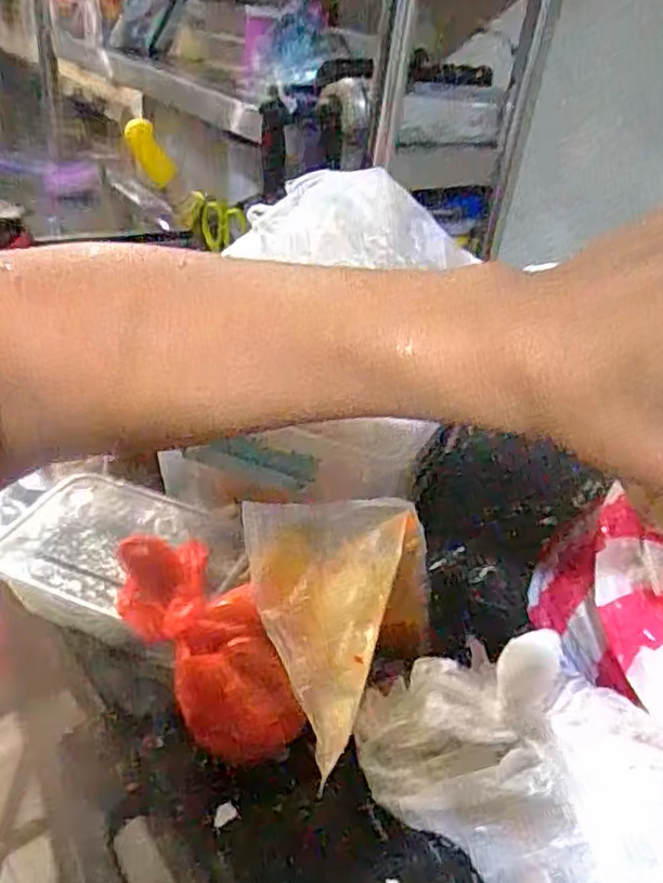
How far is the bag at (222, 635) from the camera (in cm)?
42.8
